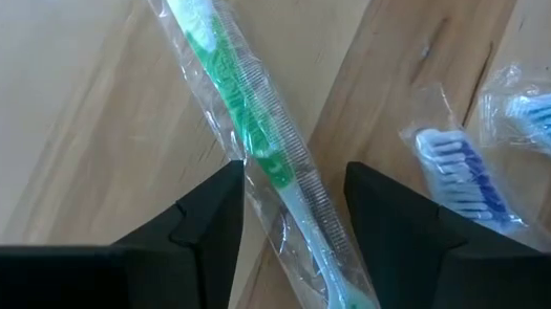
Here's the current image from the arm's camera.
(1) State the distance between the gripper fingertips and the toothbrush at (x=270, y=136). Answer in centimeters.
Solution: From the fingertips, the distance to the toothbrush at (x=270, y=136) comes to 2.1 cm.
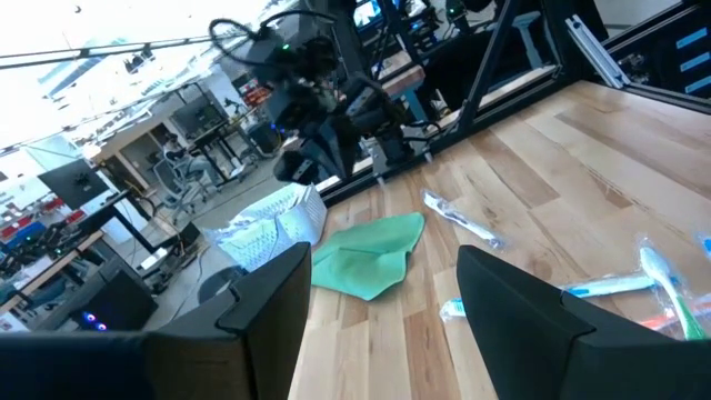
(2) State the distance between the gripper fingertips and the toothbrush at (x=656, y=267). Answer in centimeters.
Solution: From the fingertips, the distance to the toothbrush at (x=656, y=267) comes to 27.8 cm.
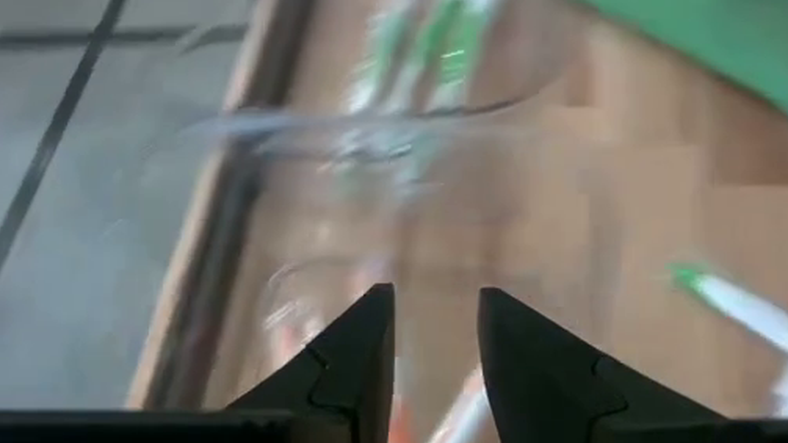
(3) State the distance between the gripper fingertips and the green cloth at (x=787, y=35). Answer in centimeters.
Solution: From the fingertips, the distance to the green cloth at (x=787, y=35) comes to 25.4 cm.
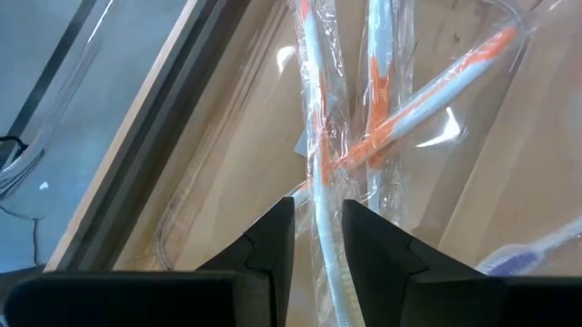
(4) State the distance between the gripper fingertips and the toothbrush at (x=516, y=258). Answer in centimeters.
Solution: From the fingertips, the distance to the toothbrush at (x=516, y=258) comes to 10.5 cm.
